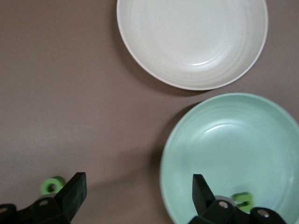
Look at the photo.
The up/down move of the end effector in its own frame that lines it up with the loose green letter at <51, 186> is 32mm down.
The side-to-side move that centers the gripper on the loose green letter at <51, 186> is 112mm left.
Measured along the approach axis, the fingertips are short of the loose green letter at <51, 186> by 55mm.
